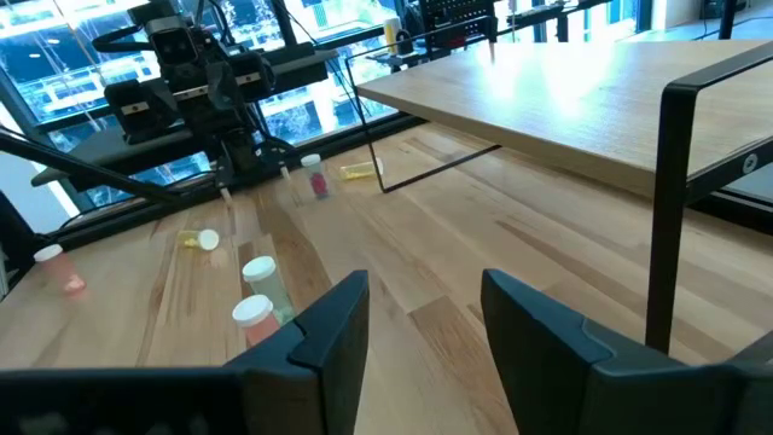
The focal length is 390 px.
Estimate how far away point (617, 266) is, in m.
0.317
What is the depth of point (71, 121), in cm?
293.5
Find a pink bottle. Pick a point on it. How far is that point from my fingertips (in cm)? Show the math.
Where the fingertips would meet: pixel (431, 285), depth ≈ 10.9 cm
Pink bottle: pixel (254, 312), depth ≈ 27.1 cm
Ahead = object depth - fingertip depth = 27.1 - 10.9 = 16.2 cm
Right of the fingertips ≈ -10.8 cm
Down from the fingertips ≈ 4.6 cm
Distance = sqrt(ahead^2 + right^2 + down^2) = sqrt(16.2^2 + (-10.8)^2 + 4.6^2) = 20.0 cm
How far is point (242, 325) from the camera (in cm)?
26.9
